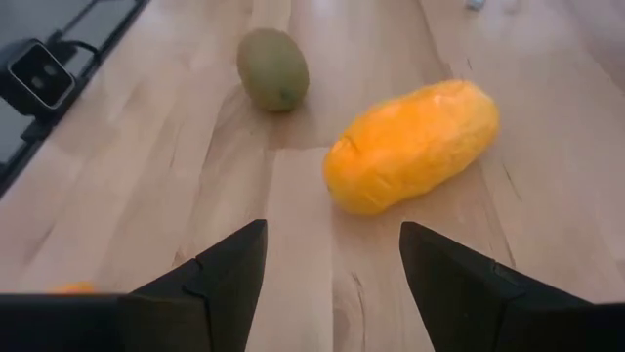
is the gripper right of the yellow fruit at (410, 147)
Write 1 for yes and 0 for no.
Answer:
0
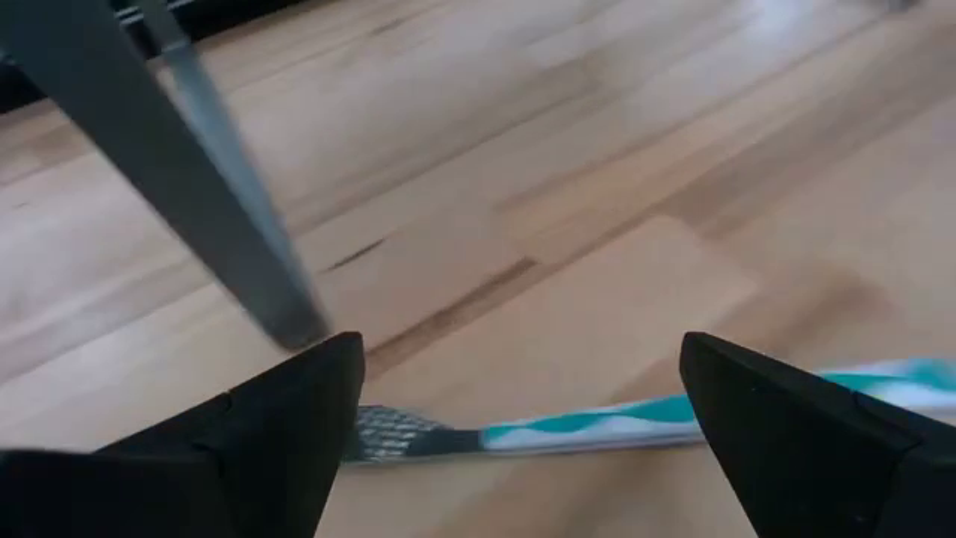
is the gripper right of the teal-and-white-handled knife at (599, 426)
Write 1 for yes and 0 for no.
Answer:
0
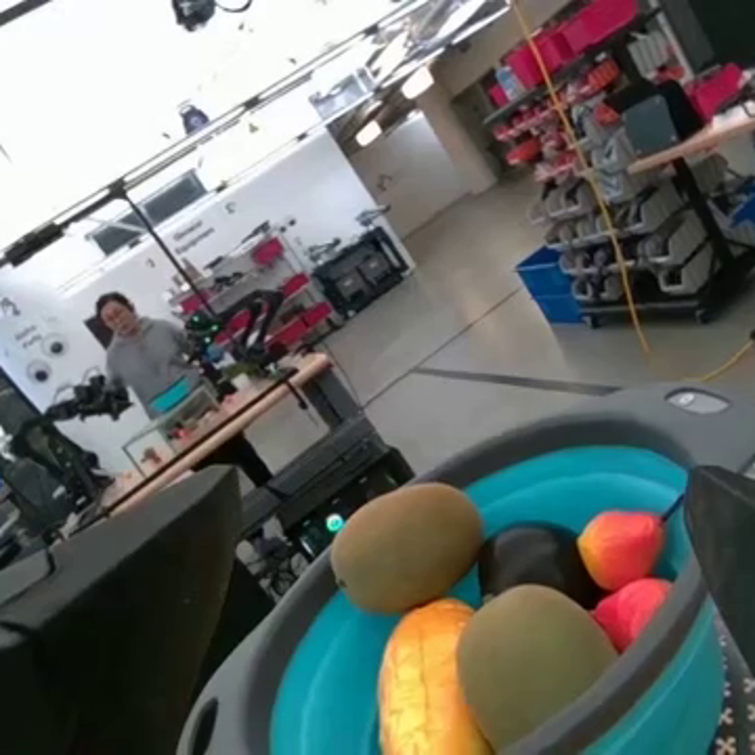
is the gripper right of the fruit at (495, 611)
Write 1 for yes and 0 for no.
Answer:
0
